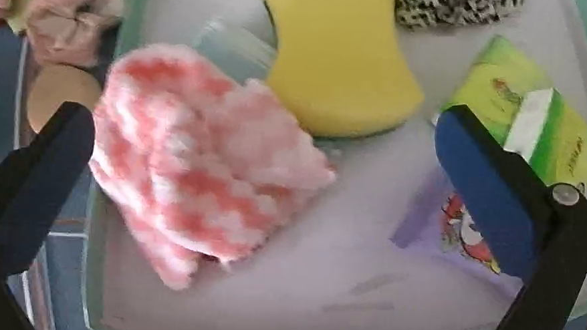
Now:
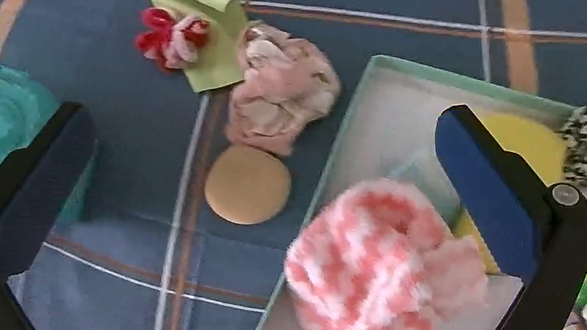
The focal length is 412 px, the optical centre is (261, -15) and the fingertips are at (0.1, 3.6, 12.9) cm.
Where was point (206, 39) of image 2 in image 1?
out of view
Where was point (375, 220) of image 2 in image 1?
[142, 84]
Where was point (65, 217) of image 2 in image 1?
out of view
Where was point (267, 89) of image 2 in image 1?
[51, 2]
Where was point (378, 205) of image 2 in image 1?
[153, 73]
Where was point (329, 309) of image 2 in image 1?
[130, 200]
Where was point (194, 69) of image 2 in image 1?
[12, 15]
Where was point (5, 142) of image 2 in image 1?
out of view
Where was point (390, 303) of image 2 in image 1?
[160, 169]
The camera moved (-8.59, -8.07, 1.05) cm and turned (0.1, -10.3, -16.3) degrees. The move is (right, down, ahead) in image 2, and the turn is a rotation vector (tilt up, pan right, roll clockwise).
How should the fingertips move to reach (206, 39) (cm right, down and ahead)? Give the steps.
Same point in image 1: out of view, so can't triangulate
Depth ≈ 28.3 cm
Right of the camera = (x - centre x) · depth / focal length = (206 - 261) · 28.3 / 412 = -3.8 cm
Down from the camera = (y - centre y) · depth / focal length = (39 - (-15)) · 28.3 / 412 = 3.7 cm
From the fingertips = (right, down, depth) - fingertips = (-3.8, 3.7, 28.3) - (0.1, 3.6, 12.9) = (-3.9, 0.1, 15.4) cm
Between the fingers? no
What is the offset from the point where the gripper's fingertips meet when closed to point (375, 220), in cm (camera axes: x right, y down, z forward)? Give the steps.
Same point in image 1: (142, 84)
Lens distortion: too large to triangulate
Depth ≈ 16.7 cm
Right of the camera ≈ 5.4 cm
Down from the camera ≈ 11.1 cm
From the fingertips = (right, down, depth) - fingertips = (5.4, 11.1, 16.7) - (0.1, 3.6, 12.9) = (5.3, 7.5, 3.8) cm
Between the fingers? no
